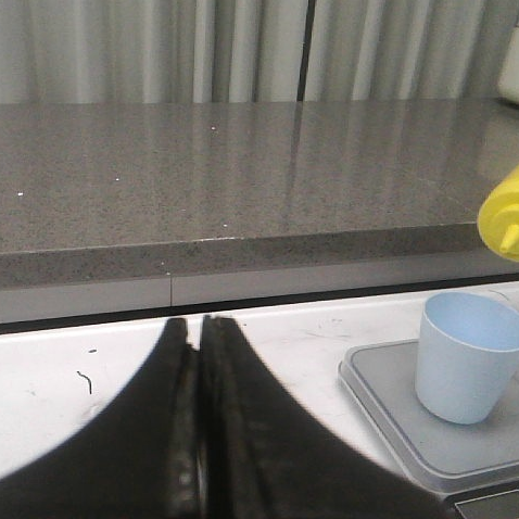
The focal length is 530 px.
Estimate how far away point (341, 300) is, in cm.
64.1
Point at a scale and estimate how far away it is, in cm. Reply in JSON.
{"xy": [489, 467], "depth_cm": 38.6}
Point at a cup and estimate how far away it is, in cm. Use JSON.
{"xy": [455, 361], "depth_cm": 38.6}
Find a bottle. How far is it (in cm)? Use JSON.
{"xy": [515, 212], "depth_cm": 40.7}
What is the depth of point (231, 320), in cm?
12.0
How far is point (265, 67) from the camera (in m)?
1.19
